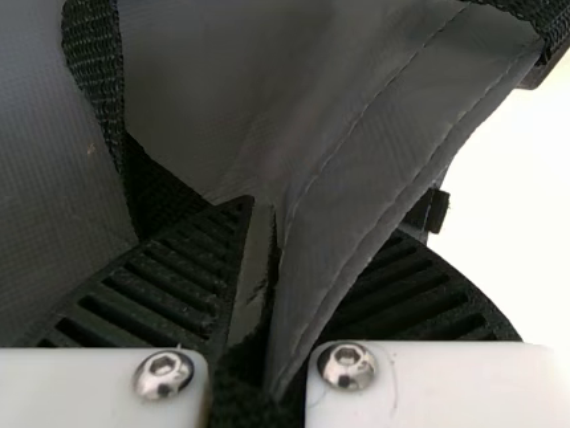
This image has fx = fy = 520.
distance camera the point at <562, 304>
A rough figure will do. 39 centimeters
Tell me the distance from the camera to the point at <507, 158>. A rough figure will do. 40 centimeters
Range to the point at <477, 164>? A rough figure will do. 38 centimeters
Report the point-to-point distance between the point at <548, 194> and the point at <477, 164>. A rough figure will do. 7 centimeters
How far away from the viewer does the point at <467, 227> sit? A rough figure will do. 37 centimeters
